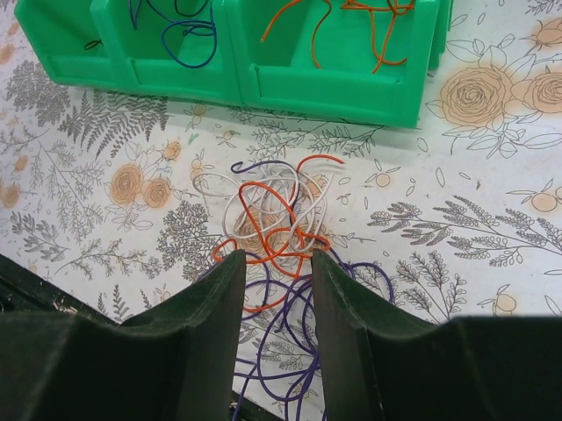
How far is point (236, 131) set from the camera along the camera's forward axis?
283mm

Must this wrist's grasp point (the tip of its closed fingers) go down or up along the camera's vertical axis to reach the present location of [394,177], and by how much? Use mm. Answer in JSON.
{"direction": "up", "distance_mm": 43}

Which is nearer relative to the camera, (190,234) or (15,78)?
(190,234)

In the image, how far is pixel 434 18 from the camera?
162mm

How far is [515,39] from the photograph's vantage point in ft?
0.70

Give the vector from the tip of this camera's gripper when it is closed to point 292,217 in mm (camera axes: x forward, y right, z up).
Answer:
(92, 9, 17)

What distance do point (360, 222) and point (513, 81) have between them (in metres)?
0.13

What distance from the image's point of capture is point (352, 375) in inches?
2.58

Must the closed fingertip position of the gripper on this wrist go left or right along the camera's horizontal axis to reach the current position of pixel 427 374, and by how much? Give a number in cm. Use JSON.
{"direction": "right", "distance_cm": 1.9}

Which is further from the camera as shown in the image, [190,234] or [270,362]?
[190,234]

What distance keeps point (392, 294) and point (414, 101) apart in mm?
113

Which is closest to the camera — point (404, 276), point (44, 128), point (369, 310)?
point (369, 310)

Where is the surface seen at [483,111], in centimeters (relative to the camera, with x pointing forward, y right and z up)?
(21.2, 12.6, 6.4)

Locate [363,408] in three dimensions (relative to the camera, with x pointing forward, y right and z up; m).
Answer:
(0.065, 0.016, -0.037)

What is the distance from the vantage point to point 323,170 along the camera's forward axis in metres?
0.25

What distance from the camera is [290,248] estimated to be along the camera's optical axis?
24.3 centimetres

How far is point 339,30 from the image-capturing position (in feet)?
0.86

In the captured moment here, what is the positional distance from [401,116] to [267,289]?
5.57 inches

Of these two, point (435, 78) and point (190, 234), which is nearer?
point (435, 78)

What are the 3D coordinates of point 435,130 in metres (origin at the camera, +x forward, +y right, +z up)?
(0.222, 0.099, 0.054)

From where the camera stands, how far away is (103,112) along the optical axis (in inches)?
13.99

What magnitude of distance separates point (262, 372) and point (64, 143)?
32.0cm

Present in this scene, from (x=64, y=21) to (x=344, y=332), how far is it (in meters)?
0.41

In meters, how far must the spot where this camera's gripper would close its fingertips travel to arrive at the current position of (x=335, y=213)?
0.10

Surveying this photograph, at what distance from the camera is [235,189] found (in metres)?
0.27

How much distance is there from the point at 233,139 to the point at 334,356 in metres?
0.23

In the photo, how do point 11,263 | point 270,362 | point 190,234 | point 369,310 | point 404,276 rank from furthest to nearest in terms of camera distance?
point 11,263, point 190,234, point 270,362, point 404,276, point 369,310
